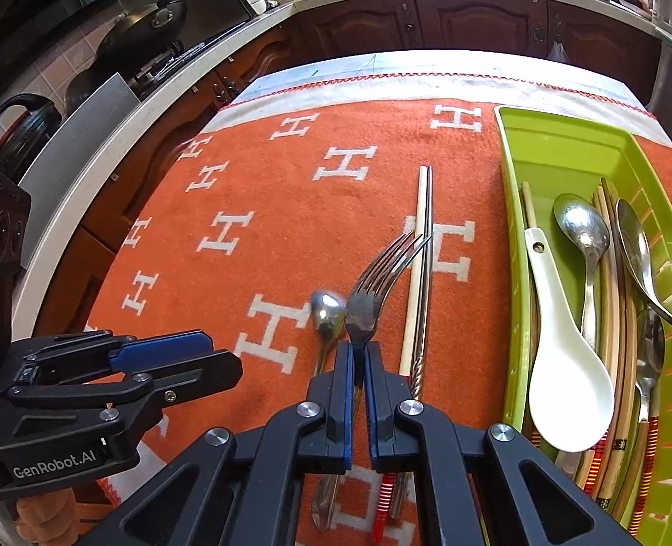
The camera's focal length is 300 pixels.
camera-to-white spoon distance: 0.099 meters
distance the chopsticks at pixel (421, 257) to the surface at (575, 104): 0.278 meters
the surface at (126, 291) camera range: 0.259 meters
